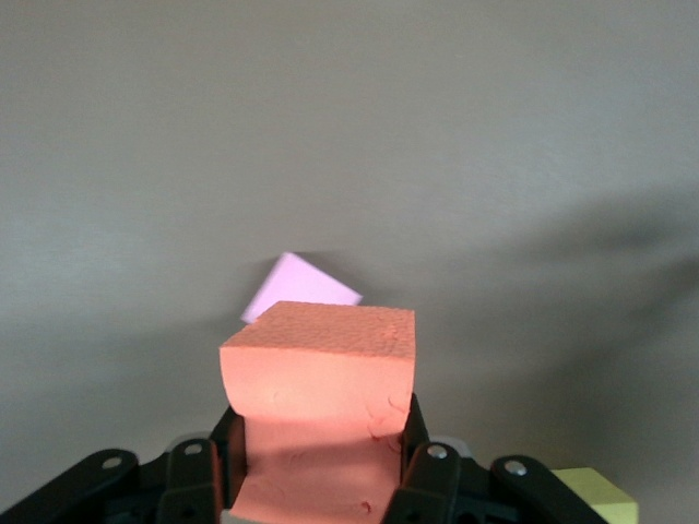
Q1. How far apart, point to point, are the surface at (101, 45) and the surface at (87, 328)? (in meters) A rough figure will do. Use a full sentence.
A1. Measured in 3D, the distance from the surface at (101, 45) to the surface at (87, 328) is 0.23 metres.

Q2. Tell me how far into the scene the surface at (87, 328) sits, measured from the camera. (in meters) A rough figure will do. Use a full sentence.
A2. In this image, the depth of the surface at (87, 328) is roughly 0.35 metres.

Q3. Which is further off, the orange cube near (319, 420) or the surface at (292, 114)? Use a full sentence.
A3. Of the two, the orange cube near (319, 420) and the surface at (292, 114), the farther is the surface at (292, 114).

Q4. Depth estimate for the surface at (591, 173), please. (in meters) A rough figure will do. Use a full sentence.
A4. From where the picture was taken, the surface at (591, 173) is about 0.39 metres away.

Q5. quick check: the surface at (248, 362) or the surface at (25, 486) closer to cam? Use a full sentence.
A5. Of the surface at (248, 362) and the surface at (25, 486), the shallower in depth is the surface at (248, 362).

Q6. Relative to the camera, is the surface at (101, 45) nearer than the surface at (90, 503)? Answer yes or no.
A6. no

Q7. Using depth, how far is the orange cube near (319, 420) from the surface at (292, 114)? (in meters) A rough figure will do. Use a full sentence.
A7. The vector from the orange cube near (319, 420) to the surface at (292, 114) has a length of 0.29 metres.

